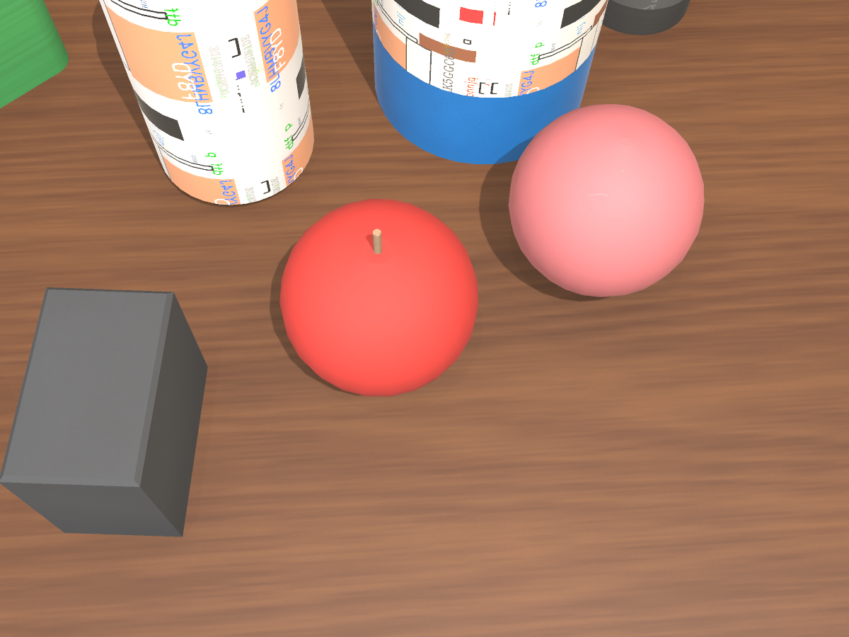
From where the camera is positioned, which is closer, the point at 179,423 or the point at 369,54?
the point at 179,423

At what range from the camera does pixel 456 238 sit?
0.988ft

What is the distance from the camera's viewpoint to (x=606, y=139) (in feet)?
0.97

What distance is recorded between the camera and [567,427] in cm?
32.1

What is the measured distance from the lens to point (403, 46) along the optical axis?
1.085ft

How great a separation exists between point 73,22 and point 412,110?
16.0 cm

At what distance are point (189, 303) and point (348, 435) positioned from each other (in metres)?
0.08

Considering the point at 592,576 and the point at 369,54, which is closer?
the point at 592,576

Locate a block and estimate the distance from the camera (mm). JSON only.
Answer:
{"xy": [108, 413], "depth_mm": 258}

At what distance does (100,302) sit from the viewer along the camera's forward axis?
0.27 m

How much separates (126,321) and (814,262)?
25.1 cm

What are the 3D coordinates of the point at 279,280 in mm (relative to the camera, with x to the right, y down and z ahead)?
(-54, -14, 344)

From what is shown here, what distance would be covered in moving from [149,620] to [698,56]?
31.1cm

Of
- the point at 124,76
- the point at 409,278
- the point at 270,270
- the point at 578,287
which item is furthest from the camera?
the point at 124,76

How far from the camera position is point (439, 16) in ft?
1.00

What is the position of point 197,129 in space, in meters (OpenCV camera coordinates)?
(-0.076, -0.064, 0.312)

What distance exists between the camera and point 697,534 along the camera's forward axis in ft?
1.00

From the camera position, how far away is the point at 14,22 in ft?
1.17
